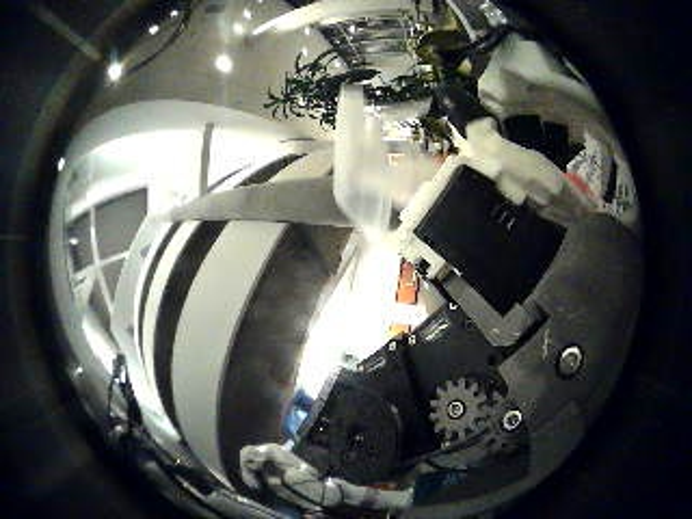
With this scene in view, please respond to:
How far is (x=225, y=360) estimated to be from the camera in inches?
53.06

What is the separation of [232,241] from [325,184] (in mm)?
1639

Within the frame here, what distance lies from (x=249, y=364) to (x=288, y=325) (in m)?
0.843

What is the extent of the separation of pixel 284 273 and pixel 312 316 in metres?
1.266

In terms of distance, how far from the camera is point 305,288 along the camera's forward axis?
2.664 m

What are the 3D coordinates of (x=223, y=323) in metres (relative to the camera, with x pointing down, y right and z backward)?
(0.759, -1.371, -1.524)

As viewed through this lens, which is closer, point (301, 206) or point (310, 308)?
point (301, 206)

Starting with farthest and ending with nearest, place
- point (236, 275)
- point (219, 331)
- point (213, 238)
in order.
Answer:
point (213, 238) > point (236, 275) > point (219, 331)

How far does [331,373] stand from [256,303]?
2.749 meters

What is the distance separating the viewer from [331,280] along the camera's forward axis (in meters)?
3.522

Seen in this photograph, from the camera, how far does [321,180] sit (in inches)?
69.56

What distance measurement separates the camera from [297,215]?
1921mm

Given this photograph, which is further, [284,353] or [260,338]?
[284,353]

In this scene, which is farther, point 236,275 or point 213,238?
point 213,238

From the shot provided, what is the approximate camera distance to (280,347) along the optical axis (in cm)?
223.0

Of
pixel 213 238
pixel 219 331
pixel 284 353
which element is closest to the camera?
pixel 219 331

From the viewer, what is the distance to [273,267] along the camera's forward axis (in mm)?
1942

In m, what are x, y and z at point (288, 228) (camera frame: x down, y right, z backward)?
(-0.377, -0.735, -2.091)

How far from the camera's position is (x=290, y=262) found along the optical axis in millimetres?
2236

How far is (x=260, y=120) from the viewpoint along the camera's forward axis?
2.759 metres

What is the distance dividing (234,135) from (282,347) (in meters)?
5.039

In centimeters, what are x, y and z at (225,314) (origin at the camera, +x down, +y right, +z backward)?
(66.8, -136.3, -157.4)

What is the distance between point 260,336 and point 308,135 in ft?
17.150
